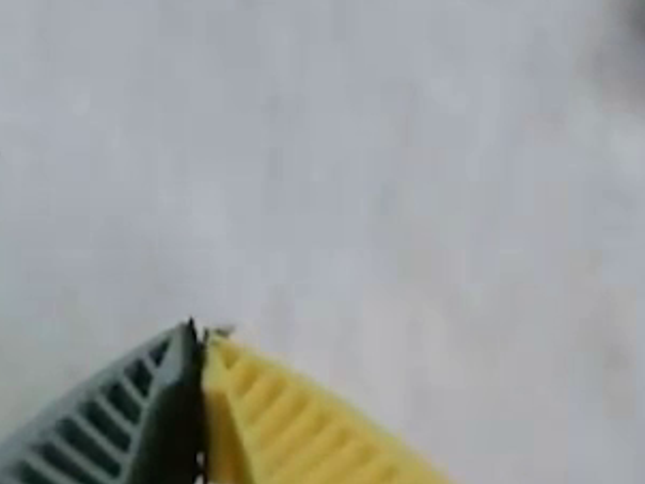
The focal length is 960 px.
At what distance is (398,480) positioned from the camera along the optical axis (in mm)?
100

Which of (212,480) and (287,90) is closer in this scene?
(212,480)

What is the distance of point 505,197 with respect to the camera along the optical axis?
14.8cm

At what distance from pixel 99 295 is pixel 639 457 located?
0.268ft

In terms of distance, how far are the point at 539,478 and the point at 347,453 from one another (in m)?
0.049

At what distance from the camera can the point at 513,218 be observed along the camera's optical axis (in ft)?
0.483

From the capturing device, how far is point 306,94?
0.148 metres

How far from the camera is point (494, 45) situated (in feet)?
0.494

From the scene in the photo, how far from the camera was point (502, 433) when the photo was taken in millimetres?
143

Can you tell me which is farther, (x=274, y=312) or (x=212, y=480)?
(x=274, y=312)

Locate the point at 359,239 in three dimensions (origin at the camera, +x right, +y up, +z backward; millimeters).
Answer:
(6, 0, -146)

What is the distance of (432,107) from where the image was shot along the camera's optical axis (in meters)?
0.149

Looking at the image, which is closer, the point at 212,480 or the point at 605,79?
the point at 212,480

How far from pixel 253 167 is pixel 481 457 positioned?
0.054 meters

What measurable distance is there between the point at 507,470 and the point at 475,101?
0.055 m

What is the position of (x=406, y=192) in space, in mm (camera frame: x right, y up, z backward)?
(13, 7, -147)

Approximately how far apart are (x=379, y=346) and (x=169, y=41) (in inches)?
2.24

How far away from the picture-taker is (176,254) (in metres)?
0.144

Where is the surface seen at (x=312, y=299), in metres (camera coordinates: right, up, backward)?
(-0.001, -0.009, -0.144)

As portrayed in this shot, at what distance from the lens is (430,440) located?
142 mm

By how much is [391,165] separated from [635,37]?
4.3 centimetres
